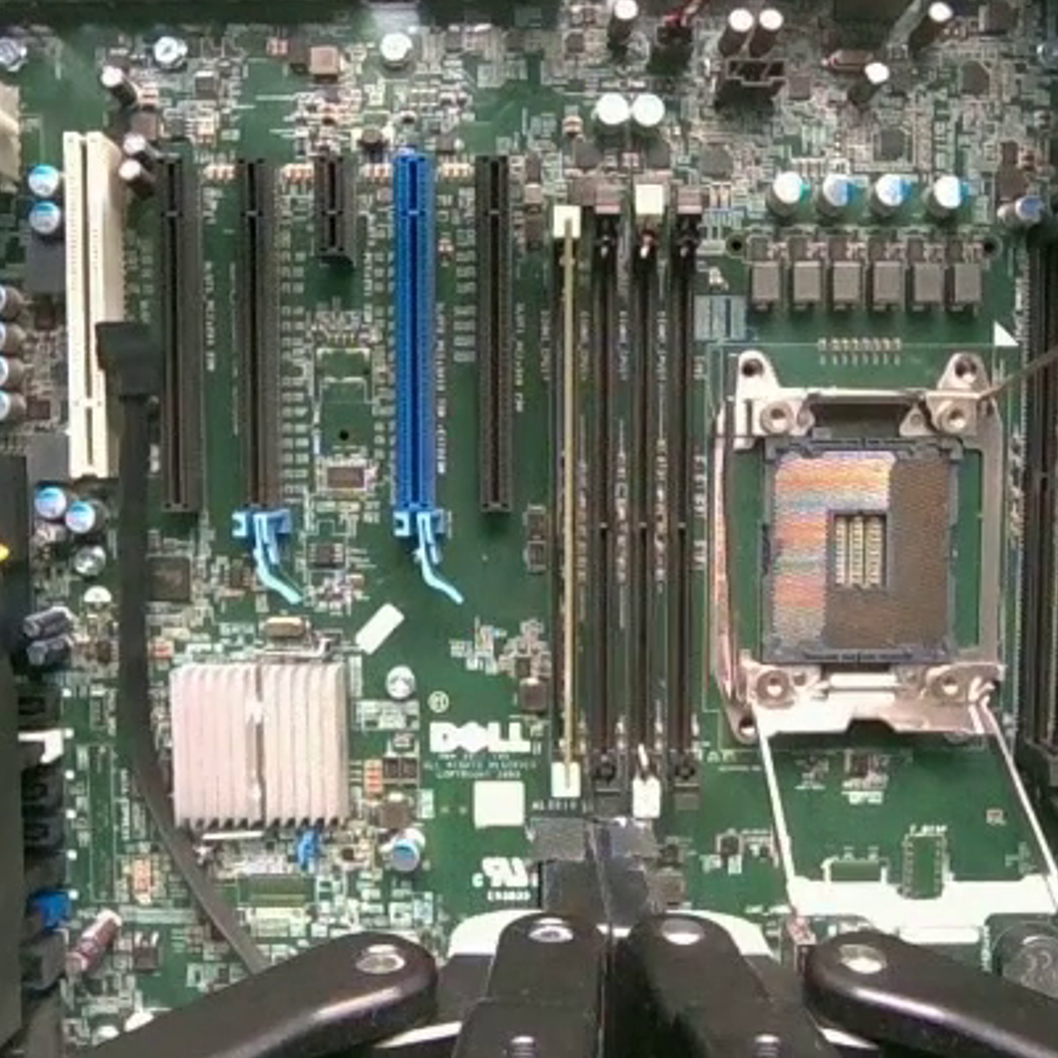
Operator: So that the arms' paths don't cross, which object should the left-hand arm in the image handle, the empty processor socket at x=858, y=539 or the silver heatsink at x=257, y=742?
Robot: the silver heatsink
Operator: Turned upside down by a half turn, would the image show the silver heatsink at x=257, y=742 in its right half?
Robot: yes
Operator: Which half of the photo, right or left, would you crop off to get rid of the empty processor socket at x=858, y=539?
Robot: right
